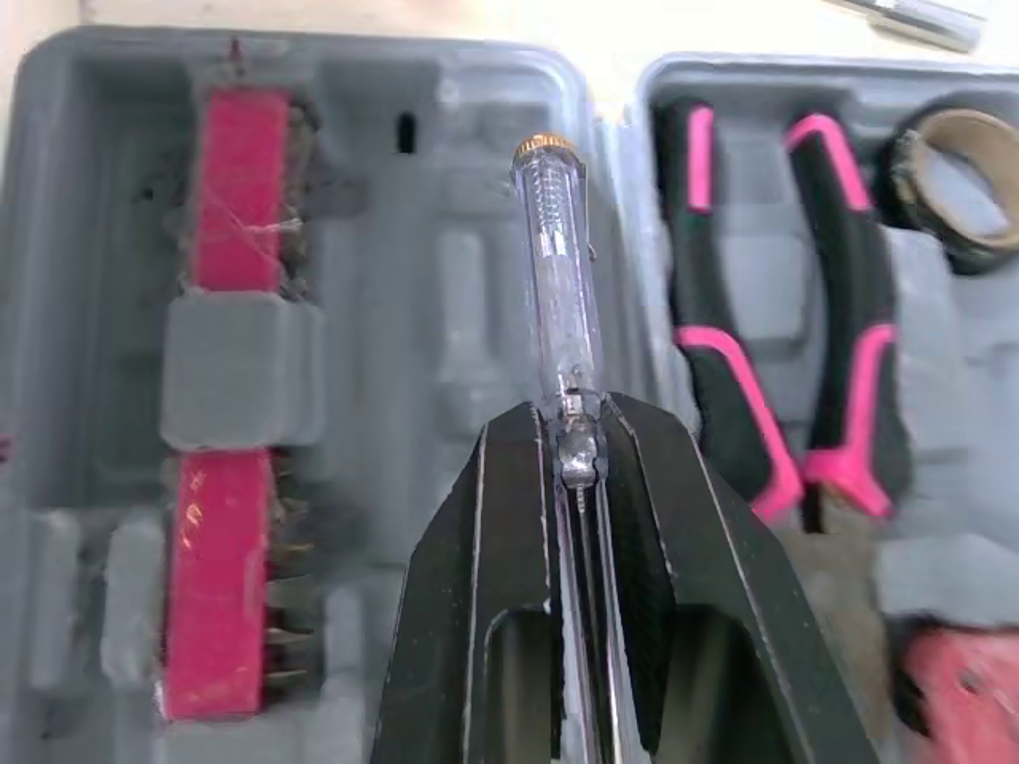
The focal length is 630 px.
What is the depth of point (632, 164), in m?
0.136
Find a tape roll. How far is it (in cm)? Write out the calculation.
Pixel: (957, 155)
Opposite edges: (954, 109), (954, 269)
Apparent size = 269 - 109 = 160 px
Physical size ~ 4.0 cm
Distance = focal length * physical size / apparent size = 630 * 4.0 / 160 = 15.8 cm
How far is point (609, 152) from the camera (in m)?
0.136
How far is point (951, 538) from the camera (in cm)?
13.3
